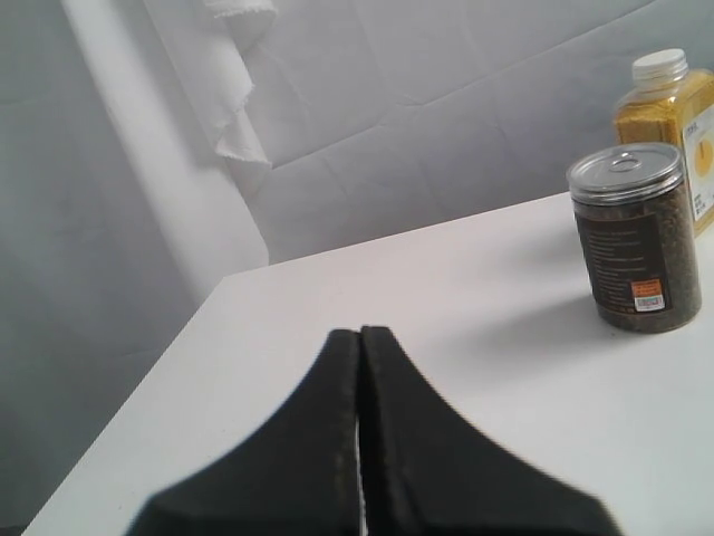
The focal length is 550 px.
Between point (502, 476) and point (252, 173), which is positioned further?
point (252, 173)

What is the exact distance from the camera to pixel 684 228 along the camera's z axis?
355mm

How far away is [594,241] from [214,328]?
433mm

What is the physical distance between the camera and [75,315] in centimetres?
93.2

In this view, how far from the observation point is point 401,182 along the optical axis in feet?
2.656

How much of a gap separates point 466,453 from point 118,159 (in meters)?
0.797

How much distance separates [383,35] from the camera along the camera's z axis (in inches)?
27.71

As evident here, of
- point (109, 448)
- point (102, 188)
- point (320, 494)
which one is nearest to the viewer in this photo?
point (320, 494)

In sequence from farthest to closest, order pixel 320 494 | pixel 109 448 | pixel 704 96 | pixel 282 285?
pixel 282 285
pixel 109 448
pixel 704 96
pixel 320 494

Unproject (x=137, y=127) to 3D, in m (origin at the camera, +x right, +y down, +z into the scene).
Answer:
(-0.285, -0.151, 0.726)

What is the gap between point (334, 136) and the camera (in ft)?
2.561

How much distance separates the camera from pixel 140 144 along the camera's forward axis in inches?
28.96

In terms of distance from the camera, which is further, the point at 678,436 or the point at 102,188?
the point at 102,188

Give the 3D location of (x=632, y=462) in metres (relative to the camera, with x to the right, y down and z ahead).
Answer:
(0.158, 0.125, 0.317)

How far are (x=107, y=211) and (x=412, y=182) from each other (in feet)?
1.489

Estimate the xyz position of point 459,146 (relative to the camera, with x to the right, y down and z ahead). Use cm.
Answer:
(14.7, -13.6, 77.3)

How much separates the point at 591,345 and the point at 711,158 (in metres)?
0.182

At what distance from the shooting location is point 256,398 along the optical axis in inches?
19.47

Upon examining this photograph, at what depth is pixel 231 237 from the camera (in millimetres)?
838

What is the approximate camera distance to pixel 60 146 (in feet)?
2.551

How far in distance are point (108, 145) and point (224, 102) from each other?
0.600ft

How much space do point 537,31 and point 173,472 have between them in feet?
2.063

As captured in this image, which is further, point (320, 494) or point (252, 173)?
point (252, 173)
